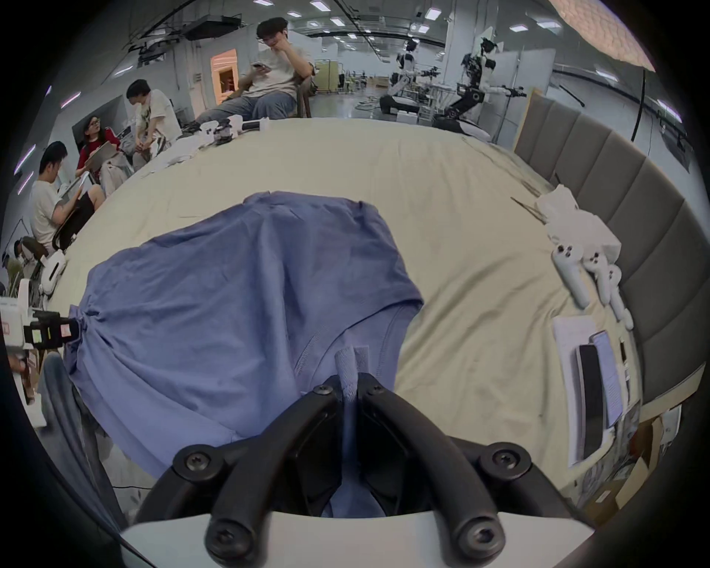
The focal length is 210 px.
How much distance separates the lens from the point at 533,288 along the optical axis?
0.235 metres

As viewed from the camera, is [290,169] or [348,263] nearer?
[348,263]

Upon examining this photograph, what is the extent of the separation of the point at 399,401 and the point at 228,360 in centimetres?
16.9

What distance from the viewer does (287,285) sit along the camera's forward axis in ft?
0.696

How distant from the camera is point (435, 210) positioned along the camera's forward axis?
318 mm

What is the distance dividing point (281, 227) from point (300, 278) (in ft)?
0.248

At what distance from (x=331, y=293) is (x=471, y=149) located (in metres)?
0.739

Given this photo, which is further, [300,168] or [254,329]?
[300,168]

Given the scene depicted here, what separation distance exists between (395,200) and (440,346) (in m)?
0.241

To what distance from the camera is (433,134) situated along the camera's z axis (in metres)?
0.644

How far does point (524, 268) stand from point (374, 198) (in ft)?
0.878

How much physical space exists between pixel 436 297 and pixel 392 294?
52 mm

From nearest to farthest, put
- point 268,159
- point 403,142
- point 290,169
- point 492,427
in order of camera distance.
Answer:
point 492,427 < point 290,169 < point 268,159 < point 403,142

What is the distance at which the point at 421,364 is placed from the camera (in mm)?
179

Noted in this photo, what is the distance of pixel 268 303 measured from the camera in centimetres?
19.4

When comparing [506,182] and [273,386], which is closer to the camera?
[273,386]

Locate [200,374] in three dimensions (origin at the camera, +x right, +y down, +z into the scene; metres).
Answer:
(-0.149, 0.086, 0.155)

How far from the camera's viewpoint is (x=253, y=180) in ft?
1.189

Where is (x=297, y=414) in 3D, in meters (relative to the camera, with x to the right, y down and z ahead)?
(-0.022, 0.049, 0.068)

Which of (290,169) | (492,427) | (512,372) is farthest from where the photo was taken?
(290,169)

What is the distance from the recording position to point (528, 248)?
0.933 feet

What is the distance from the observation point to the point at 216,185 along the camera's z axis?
14.20 inches

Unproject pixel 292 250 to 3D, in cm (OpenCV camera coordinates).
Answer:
(-7.1, -3.9, 22.9)
